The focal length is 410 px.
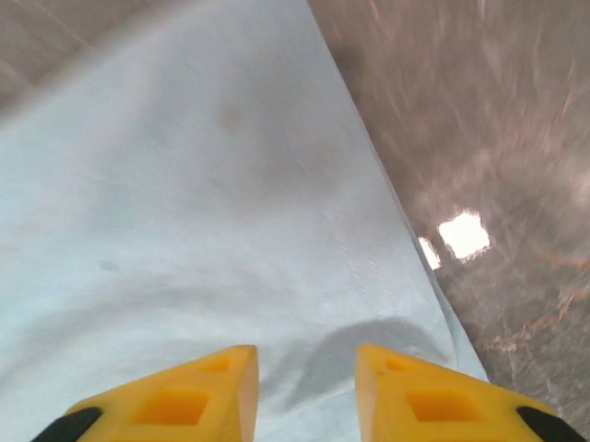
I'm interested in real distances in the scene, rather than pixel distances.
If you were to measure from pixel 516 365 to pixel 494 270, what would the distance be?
4.1 cm

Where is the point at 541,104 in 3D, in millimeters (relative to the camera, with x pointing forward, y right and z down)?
(121, 75, -36)

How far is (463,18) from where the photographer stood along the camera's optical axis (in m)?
0.114

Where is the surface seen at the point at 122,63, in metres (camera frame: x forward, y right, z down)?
(0.122, -0.052, -0.047)

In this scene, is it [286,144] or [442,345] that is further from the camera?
[442,345]

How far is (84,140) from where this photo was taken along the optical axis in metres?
0.130

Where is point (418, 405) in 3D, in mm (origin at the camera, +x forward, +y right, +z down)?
(71, 22, 32)

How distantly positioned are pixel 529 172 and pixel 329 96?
0.224 feet

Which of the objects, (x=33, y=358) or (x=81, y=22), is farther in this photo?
(x=33, y=358)

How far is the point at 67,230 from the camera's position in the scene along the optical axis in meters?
0.140

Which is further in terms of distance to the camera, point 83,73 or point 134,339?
point 134,339

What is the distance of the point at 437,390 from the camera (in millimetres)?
71

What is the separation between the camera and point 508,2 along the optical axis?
0.112 metres

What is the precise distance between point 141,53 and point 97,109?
2.2cm

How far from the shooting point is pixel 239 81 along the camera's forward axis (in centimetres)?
12.2

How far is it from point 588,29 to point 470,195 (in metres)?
0.057

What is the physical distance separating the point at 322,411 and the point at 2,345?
4.83 inches

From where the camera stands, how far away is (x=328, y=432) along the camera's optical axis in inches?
6.42

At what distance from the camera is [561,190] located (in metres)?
0.129

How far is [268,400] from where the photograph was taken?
159 millimetres
